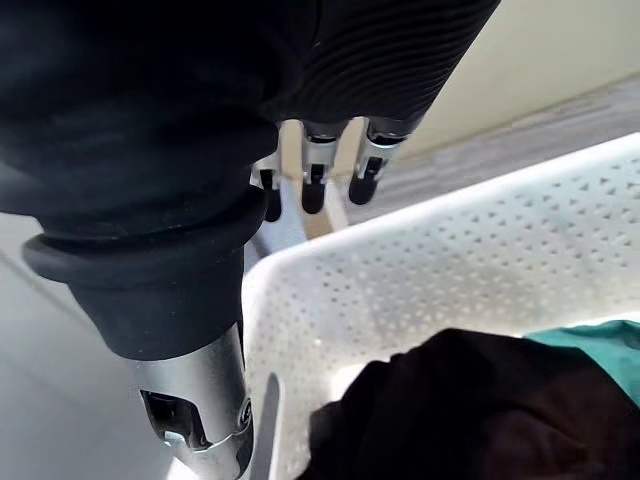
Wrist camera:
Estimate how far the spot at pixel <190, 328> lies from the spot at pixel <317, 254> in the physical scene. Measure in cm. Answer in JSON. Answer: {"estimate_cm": 15.5}
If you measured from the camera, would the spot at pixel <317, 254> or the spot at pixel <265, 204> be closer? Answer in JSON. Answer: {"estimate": "spot at pixel <265, 204>"}
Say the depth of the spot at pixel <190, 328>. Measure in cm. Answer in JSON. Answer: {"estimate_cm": 6.3}
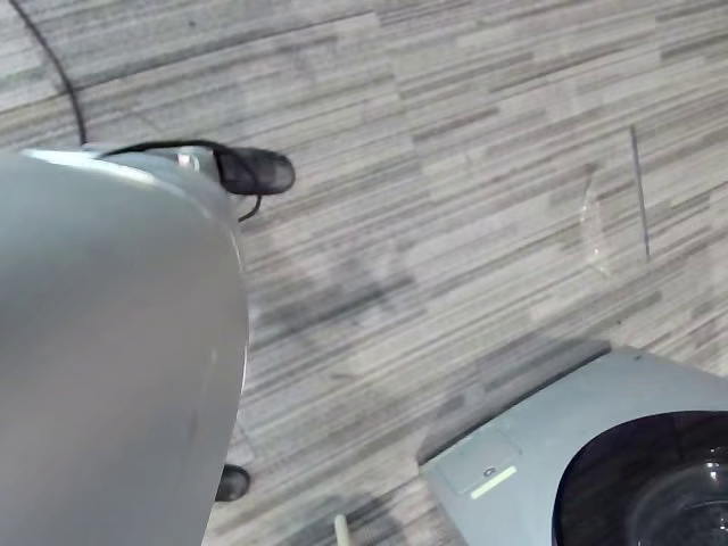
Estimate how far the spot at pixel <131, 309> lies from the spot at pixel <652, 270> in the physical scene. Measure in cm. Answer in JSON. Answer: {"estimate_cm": 114.3}
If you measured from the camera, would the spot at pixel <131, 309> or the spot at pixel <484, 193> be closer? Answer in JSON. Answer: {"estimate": "spot at pixel <131, 309>"}
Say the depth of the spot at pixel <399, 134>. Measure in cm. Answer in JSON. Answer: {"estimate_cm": 66.9}
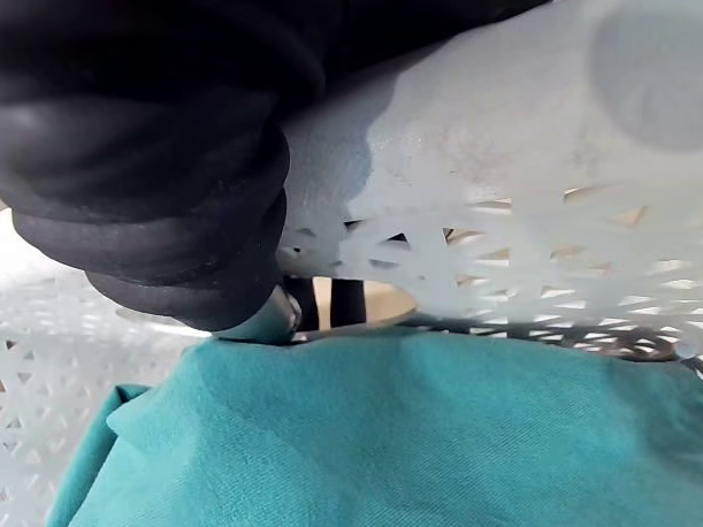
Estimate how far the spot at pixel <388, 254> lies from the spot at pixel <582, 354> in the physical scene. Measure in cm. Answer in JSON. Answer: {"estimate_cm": 6.2}
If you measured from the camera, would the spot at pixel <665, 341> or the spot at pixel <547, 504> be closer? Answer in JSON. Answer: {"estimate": "spot at pixel <547, 504>"}
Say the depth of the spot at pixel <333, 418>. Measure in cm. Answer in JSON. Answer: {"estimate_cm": 8.5}
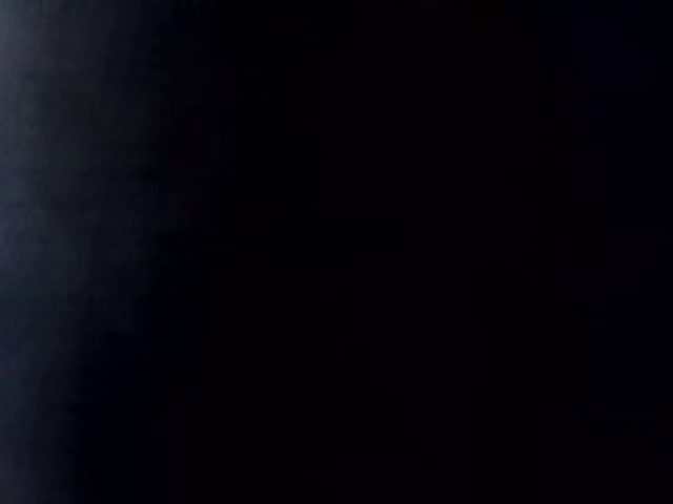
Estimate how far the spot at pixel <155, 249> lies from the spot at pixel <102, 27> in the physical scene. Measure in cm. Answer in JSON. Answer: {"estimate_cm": 2.4}
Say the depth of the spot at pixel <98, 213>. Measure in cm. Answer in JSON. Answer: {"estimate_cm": 3.4}
